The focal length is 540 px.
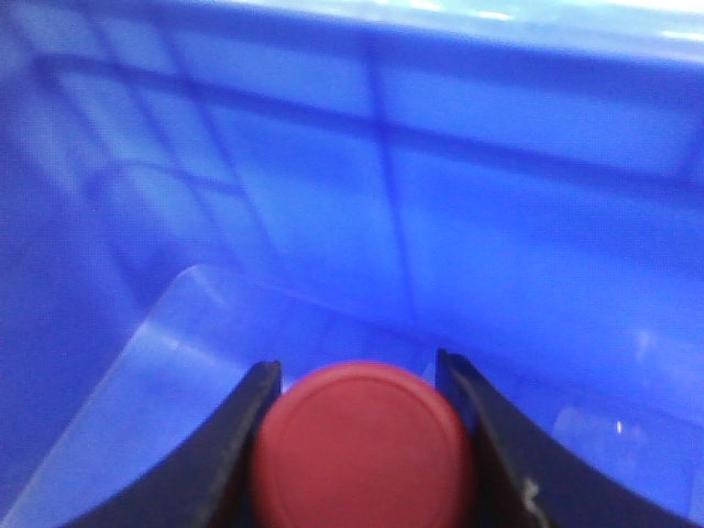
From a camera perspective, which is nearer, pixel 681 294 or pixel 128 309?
pixel 681 294

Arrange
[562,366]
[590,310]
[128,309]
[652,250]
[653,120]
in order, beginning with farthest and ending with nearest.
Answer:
[128,309] > [562,366] > [590,310] > [652,250] > [653,120]

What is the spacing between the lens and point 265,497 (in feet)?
0.27

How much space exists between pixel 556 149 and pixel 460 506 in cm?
7.3

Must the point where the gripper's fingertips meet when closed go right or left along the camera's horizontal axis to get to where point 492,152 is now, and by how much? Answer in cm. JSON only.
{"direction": "right", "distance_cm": 3.0}

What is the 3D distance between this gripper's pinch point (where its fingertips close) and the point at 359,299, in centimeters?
10.7

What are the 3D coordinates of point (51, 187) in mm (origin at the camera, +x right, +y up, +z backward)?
(-112, 24, -200)

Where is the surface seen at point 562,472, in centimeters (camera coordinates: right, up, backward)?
(2.7, -2.9, -7.2)

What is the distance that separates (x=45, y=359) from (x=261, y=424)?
0.17m

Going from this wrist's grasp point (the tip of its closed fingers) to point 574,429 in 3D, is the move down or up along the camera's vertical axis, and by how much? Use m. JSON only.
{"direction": "down", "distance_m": 0.034}

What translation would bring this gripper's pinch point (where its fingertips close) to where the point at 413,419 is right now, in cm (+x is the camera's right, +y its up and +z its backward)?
(0.9, 0.4, 2.6)

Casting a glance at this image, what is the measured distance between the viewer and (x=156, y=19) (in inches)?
5.48

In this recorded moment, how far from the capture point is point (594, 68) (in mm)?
97

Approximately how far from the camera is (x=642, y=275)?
0.438ft

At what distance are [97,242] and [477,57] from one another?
18.1 cm

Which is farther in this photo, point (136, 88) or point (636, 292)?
point (136, 88)

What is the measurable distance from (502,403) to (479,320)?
0.10 metres

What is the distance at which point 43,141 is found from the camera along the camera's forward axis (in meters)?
0.19

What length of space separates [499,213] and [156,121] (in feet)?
0.38

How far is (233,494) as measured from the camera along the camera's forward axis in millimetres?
76

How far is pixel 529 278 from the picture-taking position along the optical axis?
0.512 feet

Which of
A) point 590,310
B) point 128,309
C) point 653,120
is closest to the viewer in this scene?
point 653,120

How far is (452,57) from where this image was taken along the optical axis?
10.8 cm

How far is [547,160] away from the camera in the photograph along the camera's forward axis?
0.386ft

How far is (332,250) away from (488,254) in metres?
0.06

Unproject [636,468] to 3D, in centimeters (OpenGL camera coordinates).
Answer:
(9.8, -7.6, -19.1)

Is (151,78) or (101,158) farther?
(101,158)
